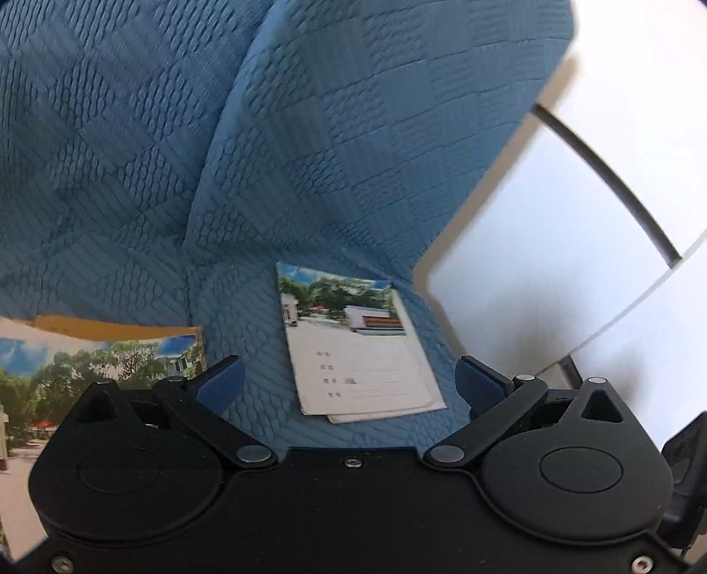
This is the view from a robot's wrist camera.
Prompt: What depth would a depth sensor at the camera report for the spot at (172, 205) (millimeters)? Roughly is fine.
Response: 310 mm

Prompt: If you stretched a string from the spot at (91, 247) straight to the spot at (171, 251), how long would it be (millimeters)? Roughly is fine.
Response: 95 mm

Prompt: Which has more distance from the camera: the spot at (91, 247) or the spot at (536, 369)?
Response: the spot at (536, 369)

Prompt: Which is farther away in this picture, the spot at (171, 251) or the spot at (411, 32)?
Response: the spot at (171, 251)

